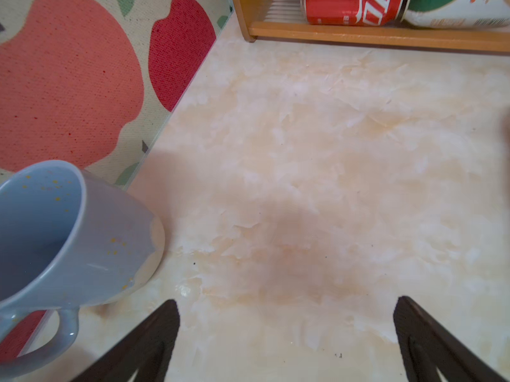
Is the blue-grey mug at (47, 231) left or right of the gripper, and by how much? Report lengths in inches. Positive means right.
-7.7
gripper pushed 1 inch where it points... still short of the blue-grey mug at (47, 231)? (Y/N)
Y
